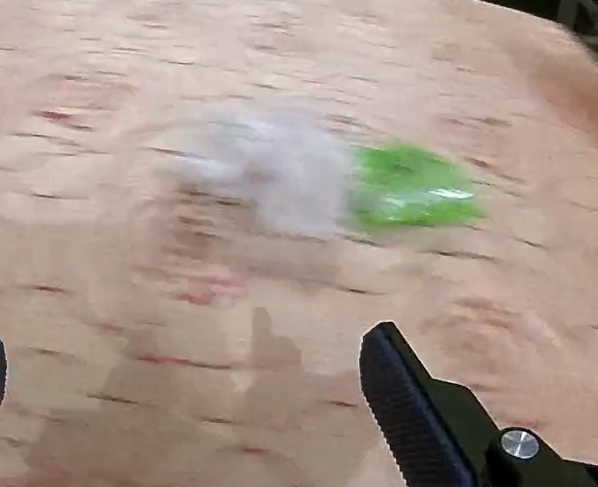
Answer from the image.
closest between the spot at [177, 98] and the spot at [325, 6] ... the spot at [177, 98]
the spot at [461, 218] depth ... 28.5 cm
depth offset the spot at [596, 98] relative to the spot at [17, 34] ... 11.8 cm
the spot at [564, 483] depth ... 7.2 cm
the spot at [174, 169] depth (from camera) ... 26.8 cm
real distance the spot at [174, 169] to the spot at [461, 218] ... 15.2 cm
